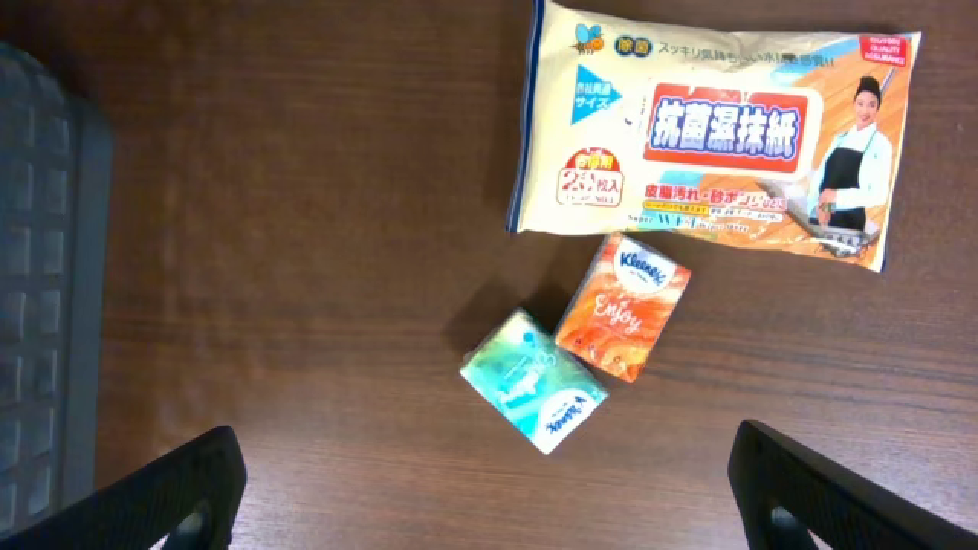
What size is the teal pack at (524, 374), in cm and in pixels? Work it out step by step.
Physical size ≈ 7.5 cm
Opposite edges: (486, 337), (578, 425)
Apparent size = sqrt((578 - 486)^2 + (425 - 337)^2) = 127 px
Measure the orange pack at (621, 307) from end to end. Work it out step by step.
Physical size ≈ 7.7 cm
Opposite edges: (592, 364), (652, 249)
Apparent size = sqrt((652 - 592)^2 + (364 - 249)^2) = 130 px
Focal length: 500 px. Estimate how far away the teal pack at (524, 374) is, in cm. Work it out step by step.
Distance from the camera = focal length * physical size / apparent size = 500 * 7.5 / 127 = 29.5 cm
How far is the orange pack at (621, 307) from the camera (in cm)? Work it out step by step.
Distance from the camera = focal length * physical size / apparent size = 500 * 7.7 / 130 = 29.6 cm
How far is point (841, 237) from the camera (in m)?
0.281
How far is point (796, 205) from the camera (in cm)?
28.0
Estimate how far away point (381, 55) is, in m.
0.328
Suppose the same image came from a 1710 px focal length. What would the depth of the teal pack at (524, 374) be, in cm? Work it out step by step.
Distance from the camera = focal length * physical size / apparent size = 1710 * 7.5 / 127 = 101.0 cm
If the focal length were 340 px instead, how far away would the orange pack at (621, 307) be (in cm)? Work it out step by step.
Distance from the camera = focal length * physical size / apparent size = 340 * 7.7 / 130 = 20.1 cm
